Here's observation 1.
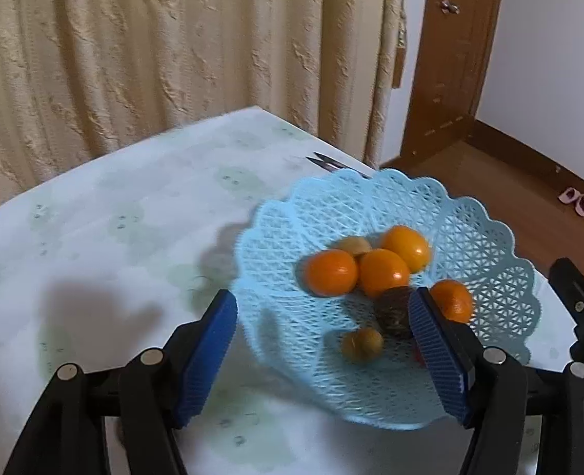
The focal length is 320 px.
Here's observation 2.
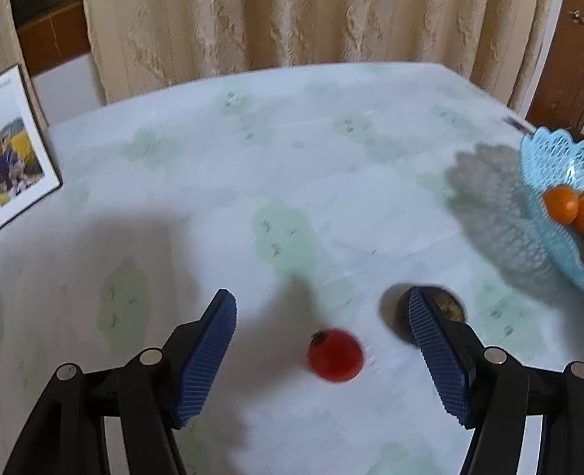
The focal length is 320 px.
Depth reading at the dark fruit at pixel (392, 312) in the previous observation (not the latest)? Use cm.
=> Around 19.3 centimetres.
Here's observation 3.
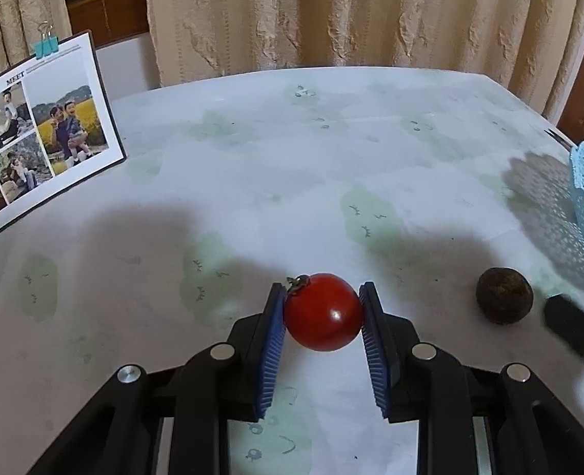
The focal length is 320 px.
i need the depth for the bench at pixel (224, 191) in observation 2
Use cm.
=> Around 25.6 centimetres.
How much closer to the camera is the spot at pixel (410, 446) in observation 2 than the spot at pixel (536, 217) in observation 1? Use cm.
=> 132.9 centimetres.
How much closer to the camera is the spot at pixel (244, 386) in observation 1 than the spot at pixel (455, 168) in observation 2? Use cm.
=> 7.5 centimetres.
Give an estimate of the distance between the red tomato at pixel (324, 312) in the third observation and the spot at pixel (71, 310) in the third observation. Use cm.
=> Around 19.2 centimetres.
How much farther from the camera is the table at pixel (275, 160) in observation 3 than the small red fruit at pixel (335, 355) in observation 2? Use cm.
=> 13.3 centimetres.
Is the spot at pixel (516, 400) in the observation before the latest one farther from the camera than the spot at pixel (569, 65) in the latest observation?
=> No.
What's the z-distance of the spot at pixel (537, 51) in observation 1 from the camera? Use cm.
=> Around 132.9 centimetres.
